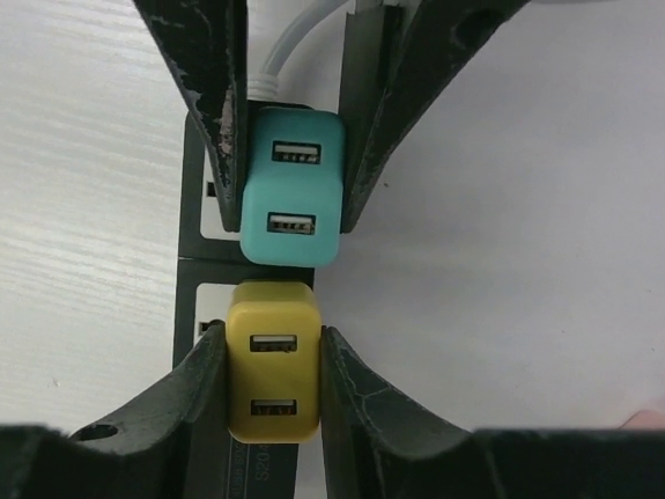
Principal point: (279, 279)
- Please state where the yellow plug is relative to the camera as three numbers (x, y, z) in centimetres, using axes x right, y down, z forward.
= -0.2, 1.2, 13.3
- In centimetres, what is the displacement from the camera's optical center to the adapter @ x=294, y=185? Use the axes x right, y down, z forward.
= 0.4, -2.4, 12.7
